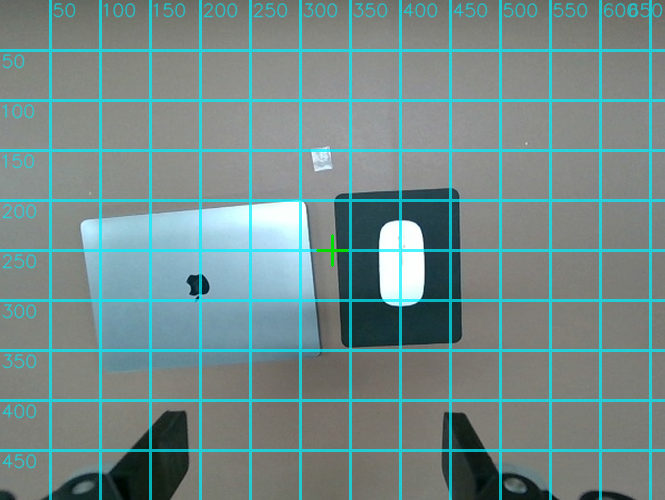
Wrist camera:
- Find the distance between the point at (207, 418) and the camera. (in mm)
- ~608 millimeters
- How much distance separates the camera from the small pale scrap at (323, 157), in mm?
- ~565 millimeters
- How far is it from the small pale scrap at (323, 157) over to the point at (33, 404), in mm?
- ~541 millimeters
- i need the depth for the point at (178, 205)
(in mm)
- ~581 millimeters
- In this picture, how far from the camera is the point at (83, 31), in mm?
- ~565 millimeters
